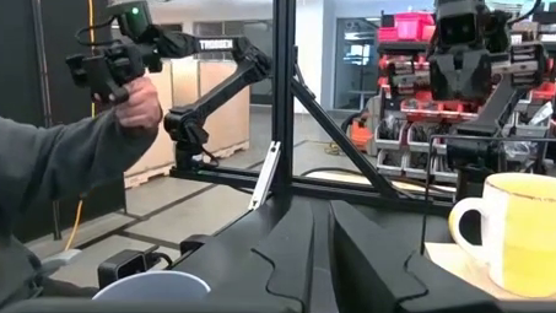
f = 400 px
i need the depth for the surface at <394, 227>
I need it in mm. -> 648 millimetres.
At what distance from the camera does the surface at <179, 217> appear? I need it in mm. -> 2960 millimetres.
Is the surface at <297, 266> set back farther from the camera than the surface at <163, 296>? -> No.
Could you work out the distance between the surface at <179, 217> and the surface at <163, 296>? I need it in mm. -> 2735 millimetres.
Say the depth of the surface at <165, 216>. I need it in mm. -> 2961 millimetres.
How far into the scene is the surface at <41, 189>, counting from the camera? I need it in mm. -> 663 millimetres.
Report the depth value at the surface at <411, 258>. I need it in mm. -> 71 millimetres.
